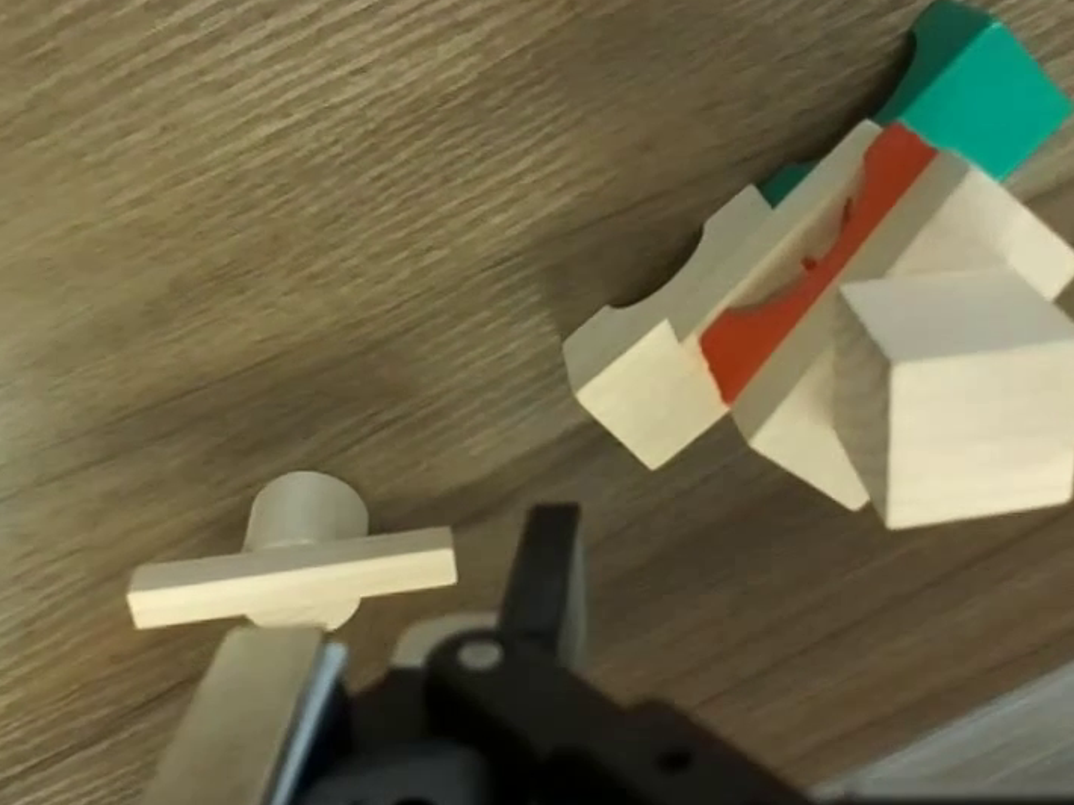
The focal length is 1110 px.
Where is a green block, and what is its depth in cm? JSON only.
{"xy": [977, 97], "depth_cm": 23.8}
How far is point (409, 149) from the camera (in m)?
0.250
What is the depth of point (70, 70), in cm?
22.9
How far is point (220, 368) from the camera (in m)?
0.266
